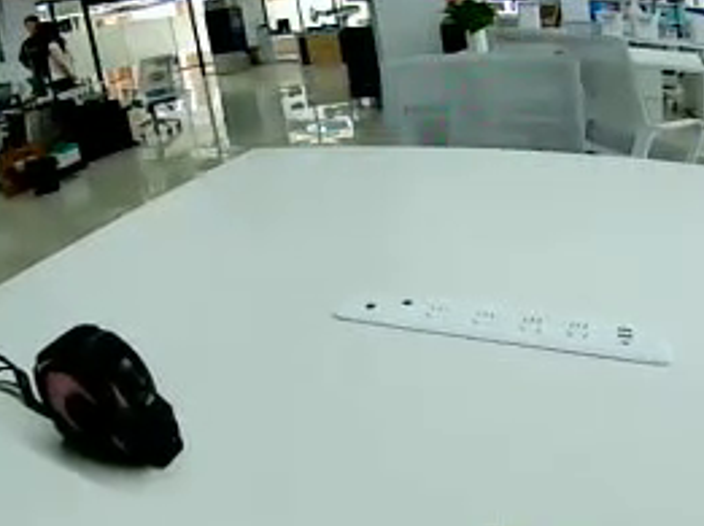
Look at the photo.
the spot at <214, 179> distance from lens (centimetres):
98
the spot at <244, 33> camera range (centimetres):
537
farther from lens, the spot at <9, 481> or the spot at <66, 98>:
spot at <66, 98>
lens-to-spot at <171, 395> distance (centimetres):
41
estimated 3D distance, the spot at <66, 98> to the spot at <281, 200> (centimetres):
488
